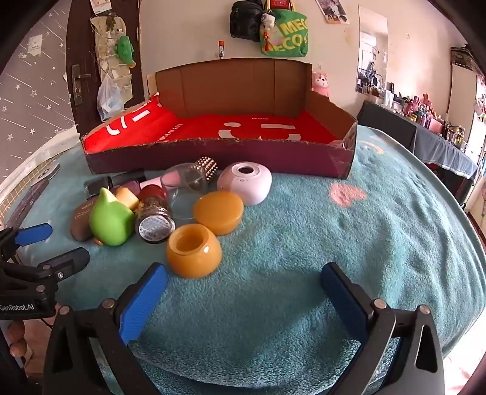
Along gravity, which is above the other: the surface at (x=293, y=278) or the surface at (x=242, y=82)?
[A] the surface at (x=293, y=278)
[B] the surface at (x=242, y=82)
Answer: B
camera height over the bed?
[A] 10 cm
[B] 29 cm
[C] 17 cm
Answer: A
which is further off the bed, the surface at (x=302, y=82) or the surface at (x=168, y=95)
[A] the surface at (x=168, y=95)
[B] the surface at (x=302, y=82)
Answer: B
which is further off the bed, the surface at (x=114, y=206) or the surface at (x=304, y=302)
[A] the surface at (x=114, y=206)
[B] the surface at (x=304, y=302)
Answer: A
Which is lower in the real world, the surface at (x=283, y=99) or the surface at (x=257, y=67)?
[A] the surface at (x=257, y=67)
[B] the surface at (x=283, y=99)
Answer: B
